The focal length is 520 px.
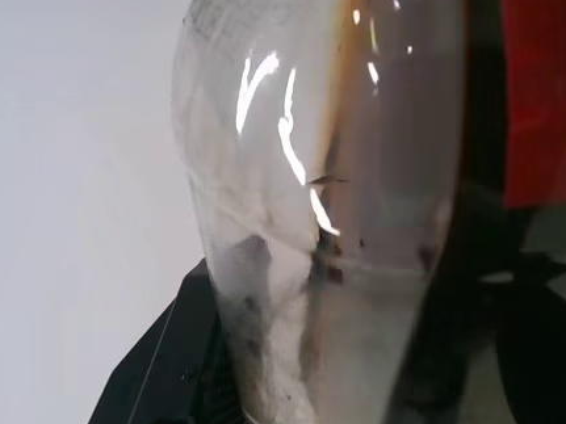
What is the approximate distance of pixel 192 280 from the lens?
0.252ft

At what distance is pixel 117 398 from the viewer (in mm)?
64

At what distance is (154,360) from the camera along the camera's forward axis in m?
0.068

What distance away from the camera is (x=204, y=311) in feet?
0.237

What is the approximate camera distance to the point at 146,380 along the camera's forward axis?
0.066 m

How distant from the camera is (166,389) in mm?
65

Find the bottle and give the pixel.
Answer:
(434, 155)

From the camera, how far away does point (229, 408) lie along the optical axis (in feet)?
0.235

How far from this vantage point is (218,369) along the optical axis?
2.71 inches
